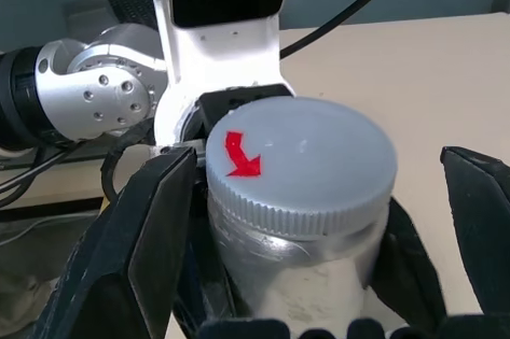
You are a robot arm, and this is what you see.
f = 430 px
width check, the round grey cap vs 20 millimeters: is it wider Yes.
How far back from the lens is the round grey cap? 110 millimeters.
